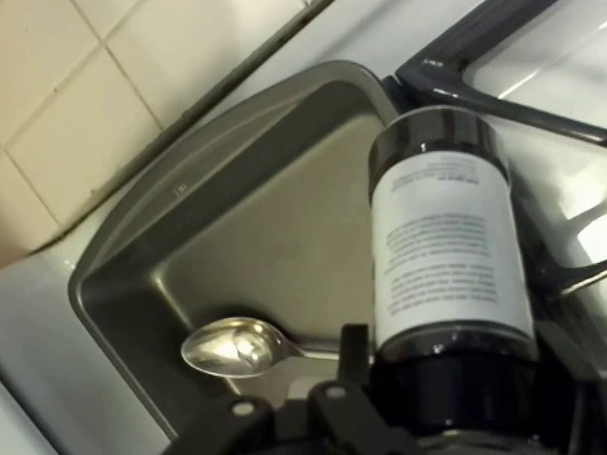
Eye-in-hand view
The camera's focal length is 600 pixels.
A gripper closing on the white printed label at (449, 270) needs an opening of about 0.040m.
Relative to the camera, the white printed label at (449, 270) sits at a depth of 0.150m.
